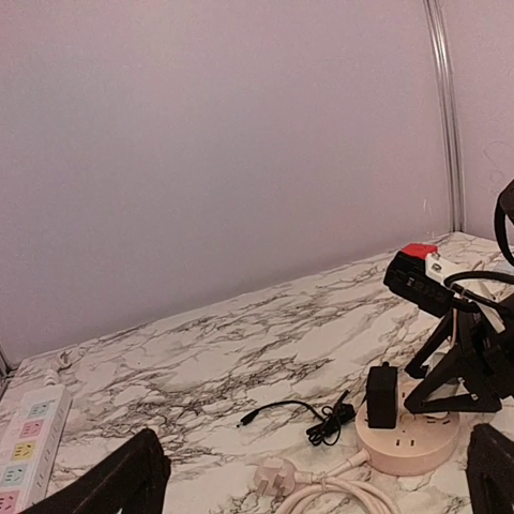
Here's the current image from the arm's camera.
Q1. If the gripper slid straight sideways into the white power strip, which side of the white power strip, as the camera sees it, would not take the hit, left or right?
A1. left

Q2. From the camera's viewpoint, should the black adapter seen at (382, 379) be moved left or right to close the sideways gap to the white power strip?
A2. left

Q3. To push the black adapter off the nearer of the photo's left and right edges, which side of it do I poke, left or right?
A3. left

